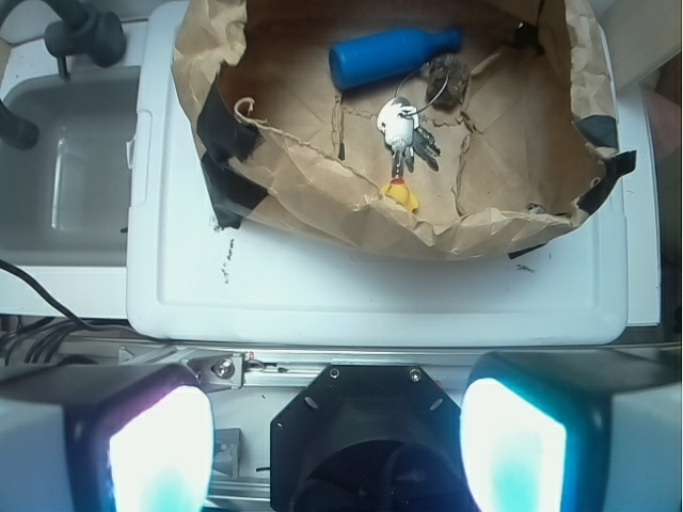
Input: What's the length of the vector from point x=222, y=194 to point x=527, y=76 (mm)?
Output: They're about 261 mm apart.
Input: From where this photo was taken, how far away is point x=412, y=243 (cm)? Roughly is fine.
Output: It's roughly 16 cm from the lens.
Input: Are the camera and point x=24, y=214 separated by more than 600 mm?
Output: No.
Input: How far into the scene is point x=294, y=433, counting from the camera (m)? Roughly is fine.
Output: 0.24 m, roughly.
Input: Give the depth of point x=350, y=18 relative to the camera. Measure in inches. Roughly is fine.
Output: That's 11 in.
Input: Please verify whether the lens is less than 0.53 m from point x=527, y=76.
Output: Yes.
